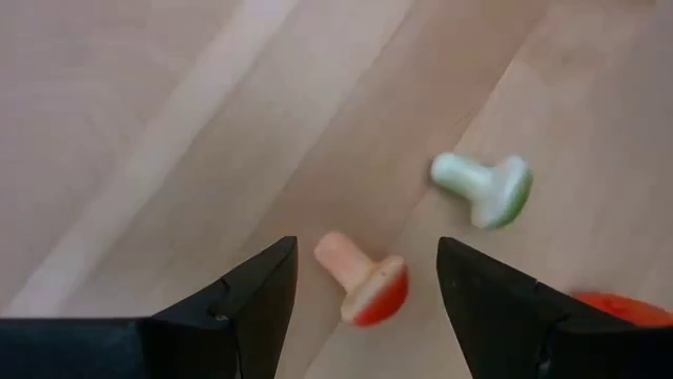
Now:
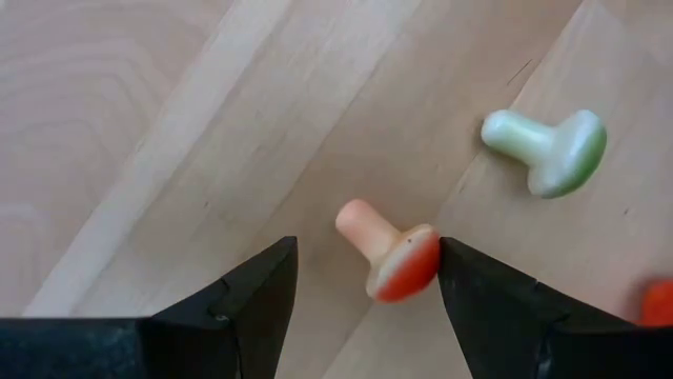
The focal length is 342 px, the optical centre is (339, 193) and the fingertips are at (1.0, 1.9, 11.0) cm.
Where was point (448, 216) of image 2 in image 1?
[405, 245]
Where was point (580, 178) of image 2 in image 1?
[513, 216]
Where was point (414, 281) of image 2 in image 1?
[386, 308]
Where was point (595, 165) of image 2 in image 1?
[525, 205]
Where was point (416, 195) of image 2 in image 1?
[376, 227]
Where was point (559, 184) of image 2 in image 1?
[496, 219]
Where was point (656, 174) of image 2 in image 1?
[573, 209]
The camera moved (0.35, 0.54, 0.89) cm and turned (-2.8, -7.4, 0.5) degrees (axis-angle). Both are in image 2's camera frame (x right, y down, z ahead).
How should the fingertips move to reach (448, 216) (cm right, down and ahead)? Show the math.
Same point in image 1: (405, 245)
Lens distortion: small
With the camera's turn undone = (405, 245) rotated by (2.8, 7.4, -0.5) degrees = (452, 229)
Disparity in y = 229 - 216 = 13 px
Pixels from centre = 229 - 193 = 36 px
Depth = (focal length × move down - pixels from centre × move ahead) / disparity = (342 × 0.54 - 36 × 0.89) / 13 = (184.68 - 32.04) / 13 = 152.64 / 13 = 11.7 cm
Right of the camera = (x - centre x) × depth / focal length = (448 - 339) × 11.7 / 342 = 3.7 cm
Down from the camera = (y - centre y) × depth / focal length = (216 - 193) × 11.7 / 342 = 0.8 cm
From the fingertips = (right, down, depth) - fingertips = (3.7, 0.8, 11.7) - (1.0, 1.9, 11.0) = (2.7, -1.1, 0.7) cm
Would the fingertips close on that exact spot? maybe
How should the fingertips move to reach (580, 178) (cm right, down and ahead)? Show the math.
Same point in image 1: (513, 216)
Lens distortion: small, but the parallax is too slight for a reliable depth
Depth by eye ≈ 9.9 cm
Right of the camera = (x - centre x) × depth / focal length = (580 - 339) × 9.9 / 342 = 7.0 cm
Down from the camera = (y - centre y) × depth / focal length = (178 - 193) × 9.9 / 342 = -0.4 cm
From the fingertips = (right, down, depth) - fingertips = (7.0, -0.4, 9.9) - (1.0, 1.9, 11.0) = (6.0, -2.3, -1.1) cm
Would the fingertips close on that exact spot? no
